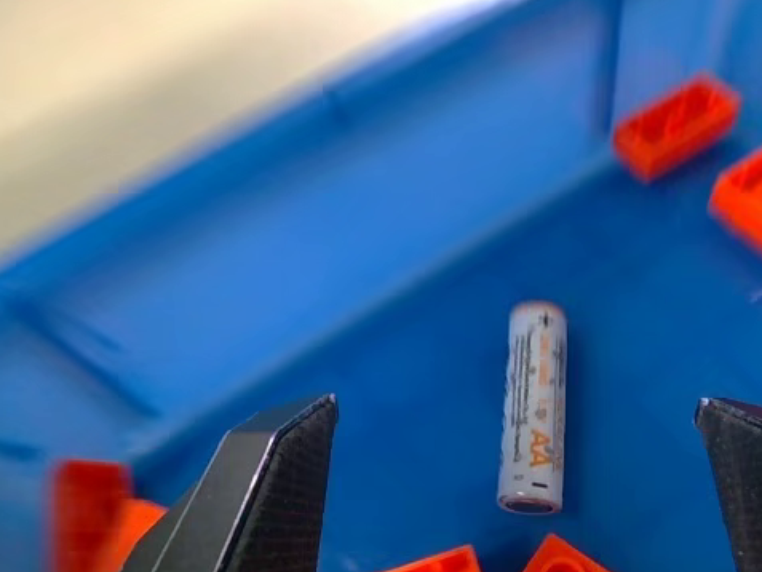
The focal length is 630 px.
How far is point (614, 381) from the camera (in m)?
0.16
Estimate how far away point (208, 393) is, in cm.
15.7
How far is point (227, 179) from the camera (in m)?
0.13
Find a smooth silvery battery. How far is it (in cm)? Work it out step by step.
Location: (535, 406)
Edge pixels: (529, 512), (538, 301)
Size in pixels = sqrt((538 - 529)^2 + (512 - 301)^2) = 211 px
True size: about 5.2 cm
Distance = focal length * true size / size in pixels = 630 * 5.2 / 211 = 15.5 cm
